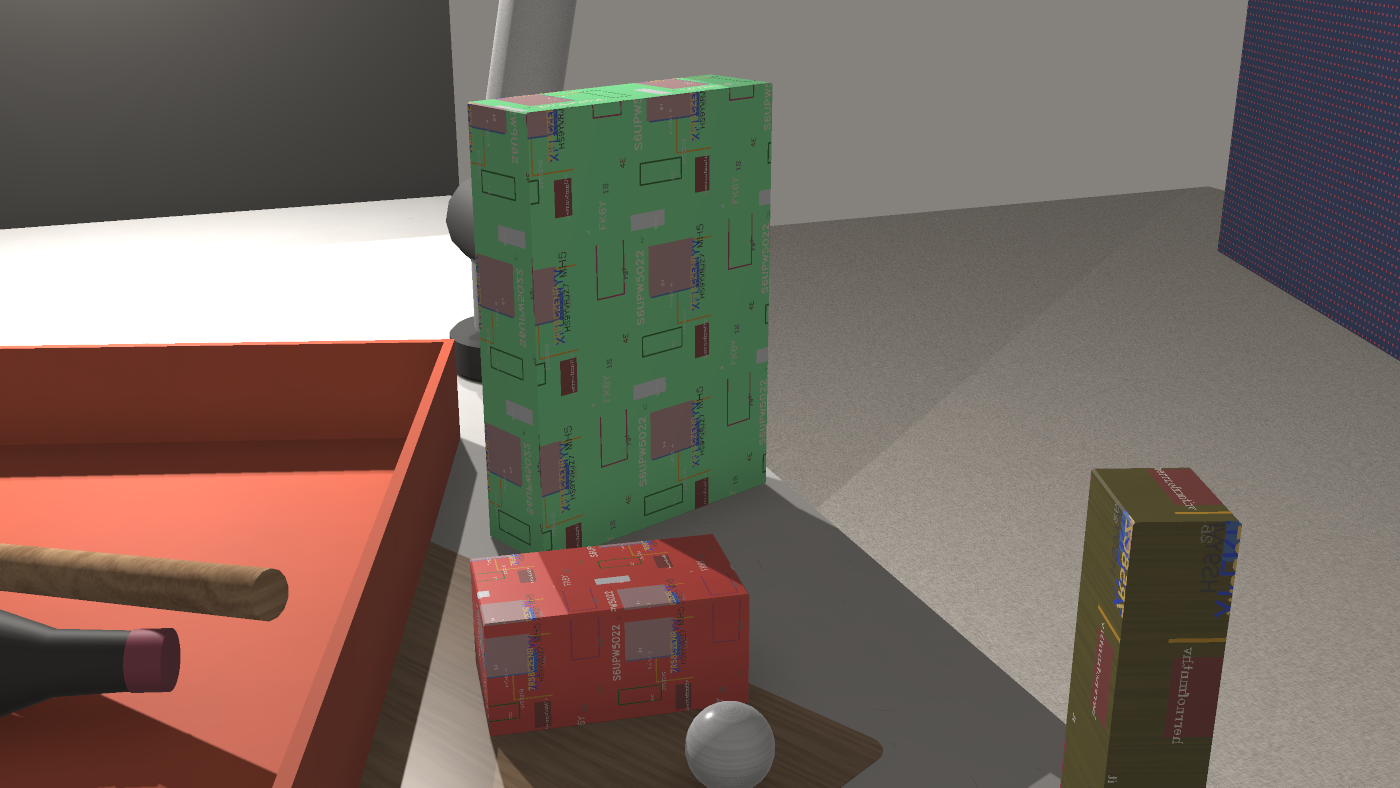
I'd like the distance from the camera to the spot at (x=779, y=473). I need it in centimetres. -> 333.9
Which is farther out, the box at (x=621, y=303) or the spot at (x=1196, y=487)? -> box at (x=621, y=303)
Which is farther away in this picture, the ball at (x=729, y=746) or the spot at (x=277, y=787)? -> ball at (x=729, y=746)
